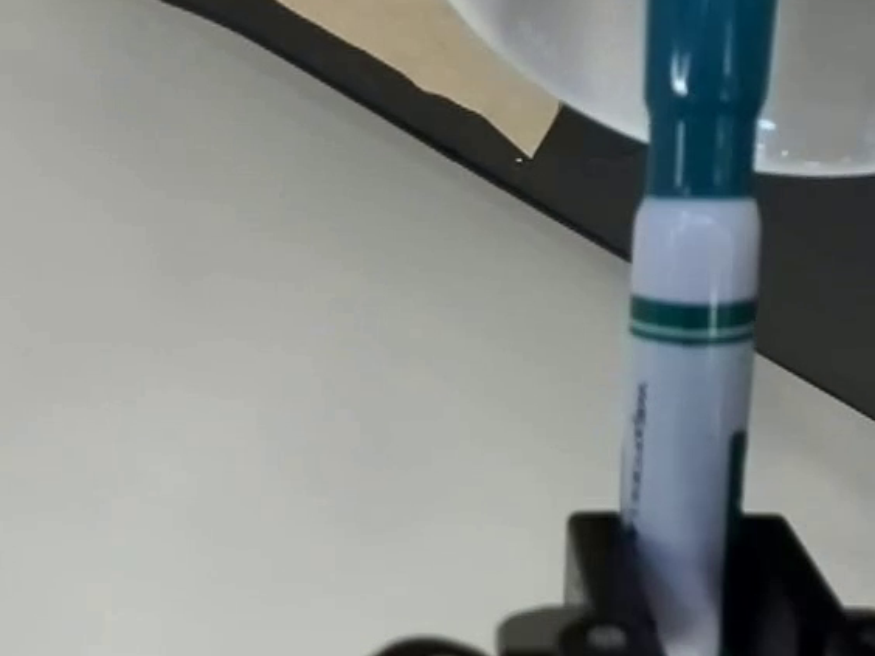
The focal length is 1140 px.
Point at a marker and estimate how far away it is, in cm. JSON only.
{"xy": [697, 500], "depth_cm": 15.4}
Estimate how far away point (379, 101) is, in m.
0.399
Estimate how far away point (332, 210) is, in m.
0.534
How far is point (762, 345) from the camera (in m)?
0.477
